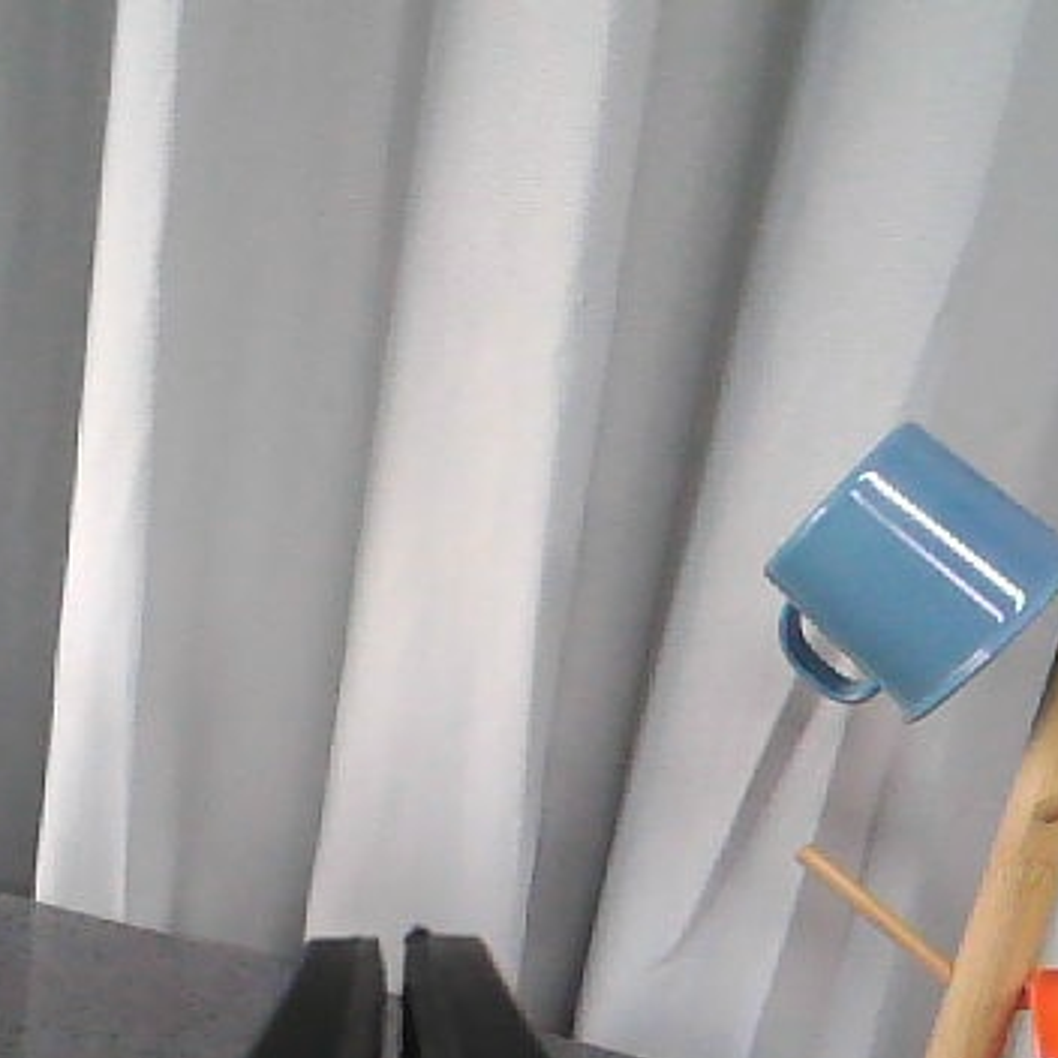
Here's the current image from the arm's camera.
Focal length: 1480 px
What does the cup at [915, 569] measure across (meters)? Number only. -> 0.066
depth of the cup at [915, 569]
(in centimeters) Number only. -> 43.4
